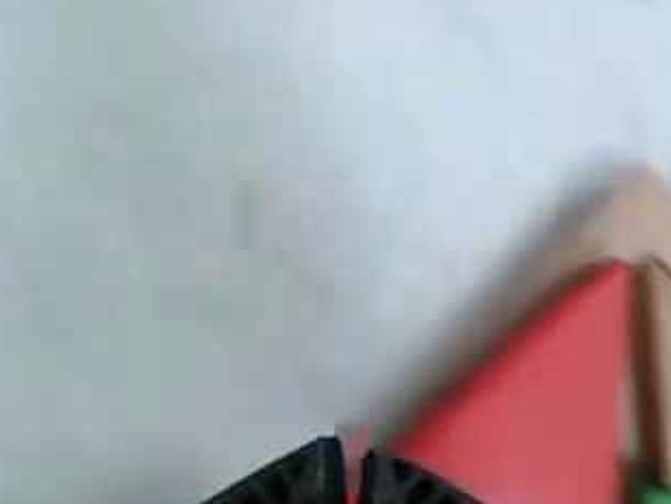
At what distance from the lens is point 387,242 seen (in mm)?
158

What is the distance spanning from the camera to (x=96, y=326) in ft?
0.53

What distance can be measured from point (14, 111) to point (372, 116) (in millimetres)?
59

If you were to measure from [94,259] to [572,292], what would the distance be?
0.252 feet

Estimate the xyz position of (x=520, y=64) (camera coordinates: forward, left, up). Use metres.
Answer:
(0.160, -0.030, 0.030)

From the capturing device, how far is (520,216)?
157 mm

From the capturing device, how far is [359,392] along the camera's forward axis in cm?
15.6

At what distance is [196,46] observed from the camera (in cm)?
16.4

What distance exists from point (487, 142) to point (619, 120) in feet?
0.07

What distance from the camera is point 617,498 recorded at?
14.5cm

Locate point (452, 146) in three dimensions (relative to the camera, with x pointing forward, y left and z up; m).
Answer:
(0.159, -0.019, 0.017)

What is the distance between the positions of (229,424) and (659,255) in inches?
2.86

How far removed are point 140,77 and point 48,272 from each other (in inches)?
1.38

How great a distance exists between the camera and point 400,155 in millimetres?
160

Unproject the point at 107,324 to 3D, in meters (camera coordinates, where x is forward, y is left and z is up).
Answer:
(0.160, 0.037, -0.012)

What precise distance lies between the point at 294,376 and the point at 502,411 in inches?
1.34

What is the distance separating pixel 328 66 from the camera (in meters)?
0.16

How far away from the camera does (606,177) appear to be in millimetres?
157
